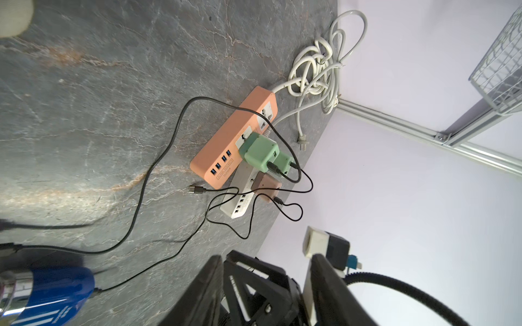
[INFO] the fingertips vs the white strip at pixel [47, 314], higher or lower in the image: higher
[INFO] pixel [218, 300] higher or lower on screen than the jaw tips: lower
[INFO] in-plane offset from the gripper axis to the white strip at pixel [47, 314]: left 17.5 cm, then down 8.3 cm
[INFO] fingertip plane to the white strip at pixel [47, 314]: 1.8 cm
